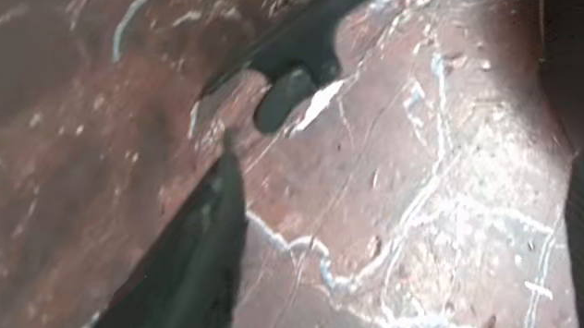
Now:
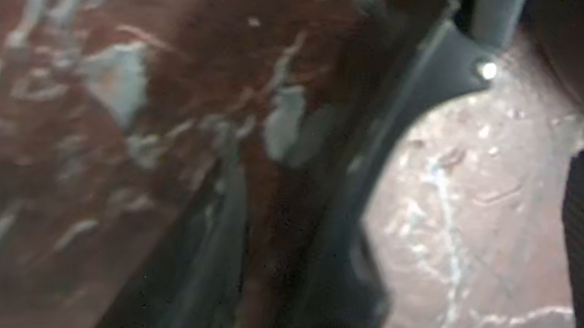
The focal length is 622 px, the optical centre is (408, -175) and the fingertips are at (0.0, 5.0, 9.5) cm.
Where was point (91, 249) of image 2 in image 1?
[194, 33]
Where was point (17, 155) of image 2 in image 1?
out of view
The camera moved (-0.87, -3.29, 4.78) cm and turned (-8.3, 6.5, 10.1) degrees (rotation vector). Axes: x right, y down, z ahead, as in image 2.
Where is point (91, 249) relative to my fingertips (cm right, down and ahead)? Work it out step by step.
Same point in image 1: (194, 33)
Lens distortion: small
Without the rotation = (194, 33) rotated by (8.3, -6.5, -10.1) degrees = (156, -16)
Parallax in y = -16 - 249 = -265 px
Pixels from centre = -16 - (-175) = 159 px
Depth = (focal length · move down - pixels from centre · move ahead) / parallax = (622 · (-3.29) - 159 · 4.78) / (-265) = (-2046.38 - 760.02) / (-265) = -2806.4 / (-265) = 10.6 cm
Right of the camera ≈ -5.4 cm
Down from the camera ≈ 6.8 cm
Offset = (right, down, depth) - fingertips = (-5.4, 6.8, 10.6) - (0.0, 5.0, 9.5) = (-5.4, 1.8, 1.1) cm
Between the fingers? no
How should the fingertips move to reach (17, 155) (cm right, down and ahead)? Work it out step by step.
Same point in image 1: out of view, so can't triangulate
Estimated depth ≈ 10.6 cm
Right of the camera ≈ -6.7 cm
Down from the camera ≈ 5.3 cm
Offset = (right, down, depth) - fingertips = (-6.7, 5.3, 10.6) - (0.0, 5.0, 9.5) = (-6.7, 0.3, 1.1) cm
Between the fingers? no
